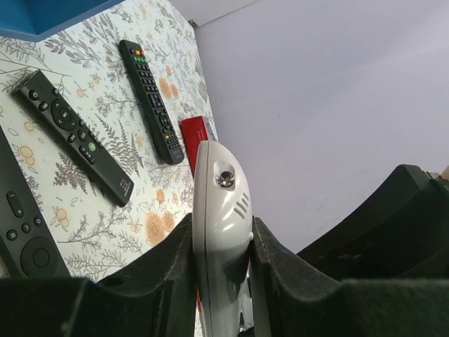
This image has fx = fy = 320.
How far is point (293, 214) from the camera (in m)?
0.783
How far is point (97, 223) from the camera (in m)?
0.322
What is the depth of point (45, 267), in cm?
23.9
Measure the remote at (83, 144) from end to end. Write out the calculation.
Actual size ≈ 14.9 cm
Endpoints: (24, 79), (130, 195)
Size in the image = √((130 − 24)² + (195 − 79)²) = 157 px
